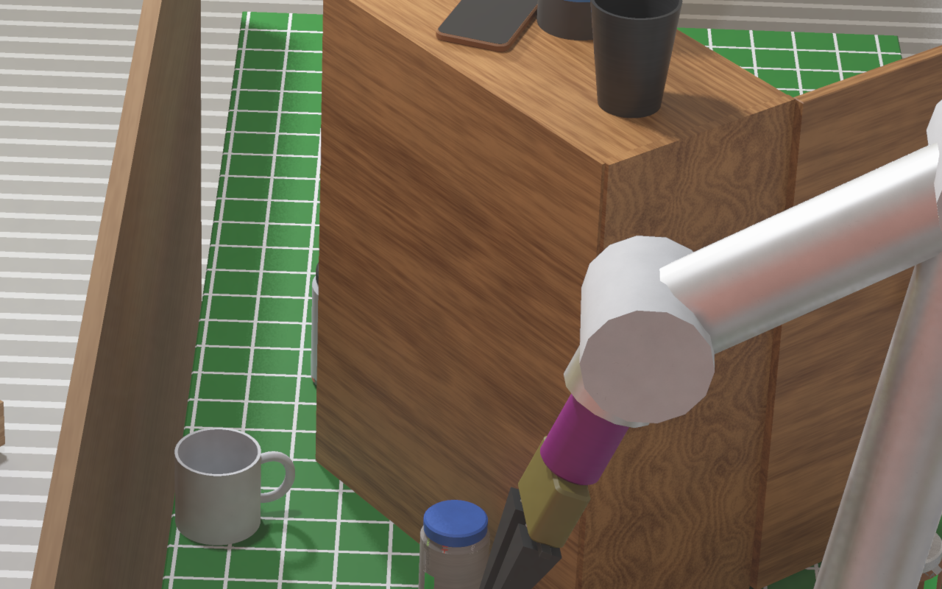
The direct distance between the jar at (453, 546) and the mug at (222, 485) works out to 1 ft.
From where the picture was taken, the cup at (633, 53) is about 11 ft away.
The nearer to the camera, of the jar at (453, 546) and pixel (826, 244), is pixel (826, 244).
